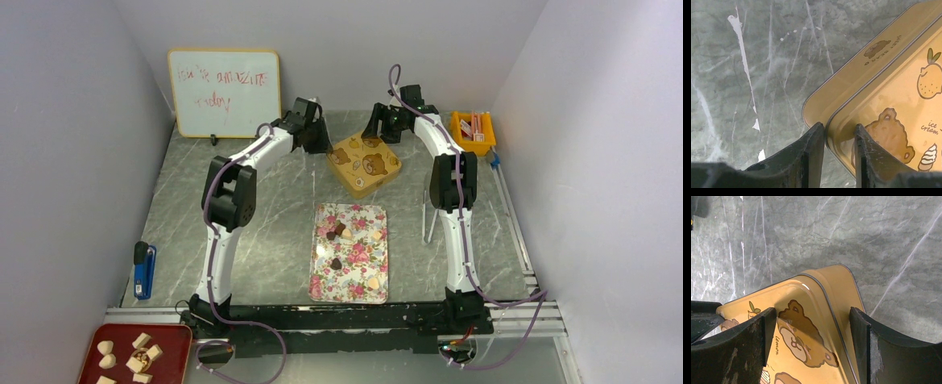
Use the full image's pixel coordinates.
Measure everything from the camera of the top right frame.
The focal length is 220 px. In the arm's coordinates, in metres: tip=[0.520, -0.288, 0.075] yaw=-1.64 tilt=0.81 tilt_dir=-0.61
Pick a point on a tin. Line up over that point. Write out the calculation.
Tin: pixel (917, 79)
Going straight down, the gripper lands at: (839, 126)
Gap right in the picture ≈ 0.061 m
Gap up in the picture ≈ 0.029 m
Picture right, in the arm's axes = (cos(yaw), sin(yaw)) = (cos(-1.64), sin(-1.64)) = (-0.069, -0.998)
Picture up, in the arm's axes = (-sin(yaw), cos(yaw)) = (0.998, -0.069)
Move = gap right × picture right + gap up × picture up = 0.061 × (-0.069, -0.998) + 0.029 × (0.998, -0.069) = (0.025, -0.063) m
Target = tip + move = (0.520, -0.288) + (0.025, -0.063) = (0.545, -0.351) m
Distance to move = √(0.025² + (-0.063)²) = 0.068 m
Lined up to begin with (within 0.02 m)? 0.068 ≥ 0.02, so no
